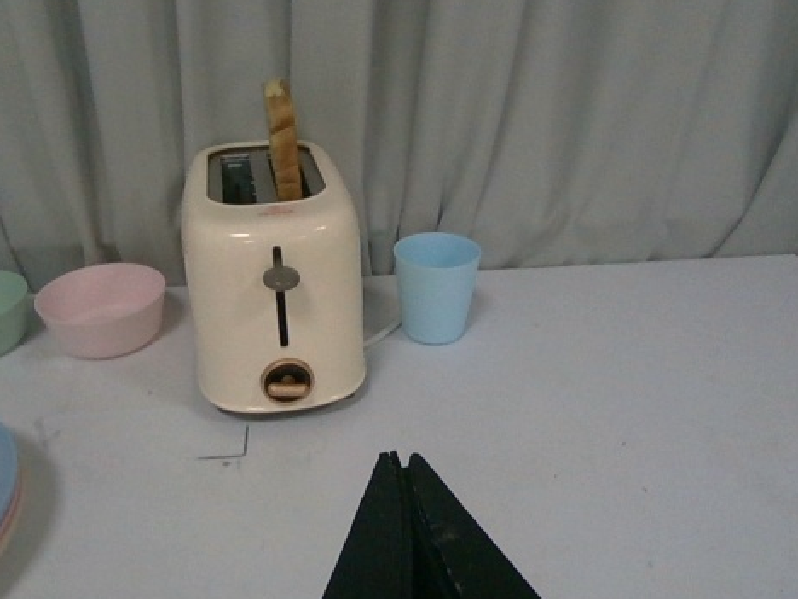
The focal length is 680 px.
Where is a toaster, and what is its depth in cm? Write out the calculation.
Pixel: (273, 267)
Edge pixels: (189, 282), (360, 270)
Span in pixels = √((360 - 189)² + (282 - 270)²) = 171 px
Actual span ≈ 12.5 cm
Depth = focal length × actual span / span in pixels = 680 × 12.5 / 171 = 49.7 cm
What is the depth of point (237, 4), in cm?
57.9
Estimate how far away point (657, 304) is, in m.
0.681
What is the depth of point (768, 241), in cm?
74.8
